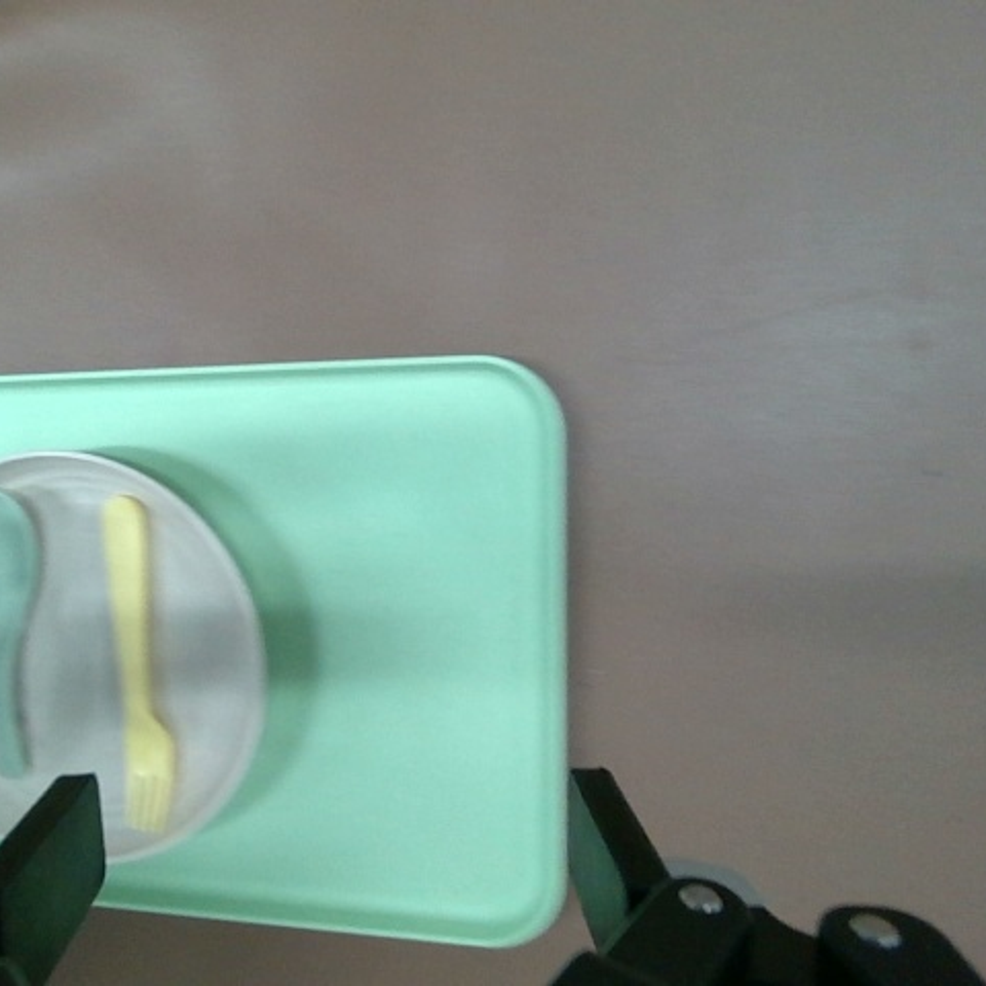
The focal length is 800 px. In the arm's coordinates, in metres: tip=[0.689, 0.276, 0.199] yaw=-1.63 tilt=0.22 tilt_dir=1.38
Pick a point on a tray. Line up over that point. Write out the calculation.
Tray: pixel (405, 617)
Going straight down, the gripper lands at: (457, 592)
Error right in the image ≈ -0.023 m
Error up in the image ≈ -0.012 m
Image right, in the arm's axes = (cos(yaw), sin(yaw)) = (cos(-1.63), sin(-1.63)) = (-0.059, -0.998)
Image up, in the arm's axes = (-sin(yaw), cos(yaw)) = (0.998, -0.059)
Move = error right * image right + error up * image up = -0.023 * (-0.059, -0.998) + (-0.012) * (0.998, -0.059) = (-0.011, 0.024) m
Target = tip + move = (0.689, 0.276) + (-0.011, 0.024) = (0.678, 0.300) m
Length of the move = sqrt((-0.011)^2 + 0.024^2) = 0.026 m
Lined up before the move (within 0.02 m)? 0.026 >= 0.02, so no
